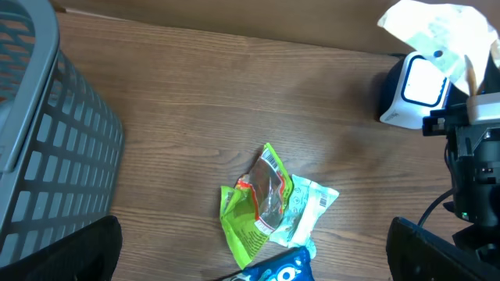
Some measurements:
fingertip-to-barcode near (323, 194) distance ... 0.372 m.
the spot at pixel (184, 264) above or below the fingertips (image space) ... Below.
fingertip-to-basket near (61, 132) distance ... 0.270 m.
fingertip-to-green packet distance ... 0.320 m.
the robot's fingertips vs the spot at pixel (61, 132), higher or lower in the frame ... Lower.
